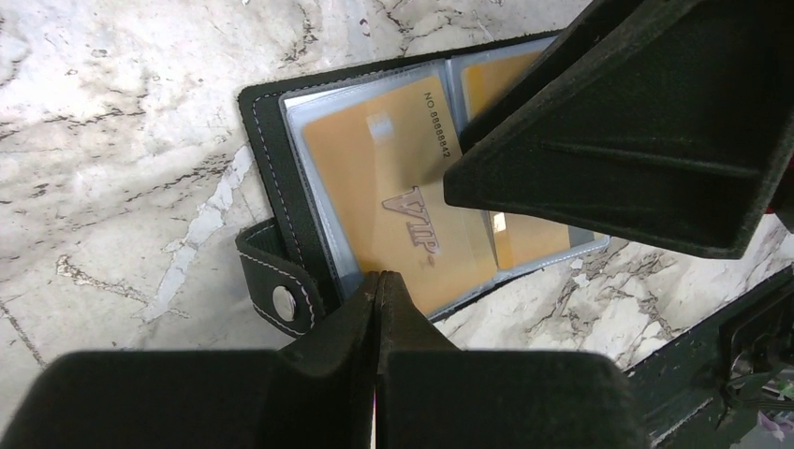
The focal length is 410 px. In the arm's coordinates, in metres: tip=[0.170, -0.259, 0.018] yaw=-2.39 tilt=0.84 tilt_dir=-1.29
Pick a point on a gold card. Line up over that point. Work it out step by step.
Gold card: pixel (384, 149)
Where the gripper would land: (369, 273)
Error right in the image ≈ 0.002 m
Error up in the image ≈ 0.047 m
Image right, in the arm's axes = (cos(yaw), sin(yaw)) = (cos(-2.39), sin(-2.39)) = (-0.731, -0.683)
Image up, in the arm's axes = (-sin(yaw), cos(yaw)) = (0.683, -0.731)
Move = error right · image right + error up · image up = 0.002 · (-0.731, -0.683) + 0.047 · (0.683, -0.731) = (0.031, -0.036) m
New position = tip + move = (0.170, -0.259) + (0.031, -0.036) = (0.201, -0.295) m
Length of the move = √(0.031² + (-0.036)²) = 0.048 m
Lined up before moving (within 0.02 m)? 0.048 ≥ 0.02, so no
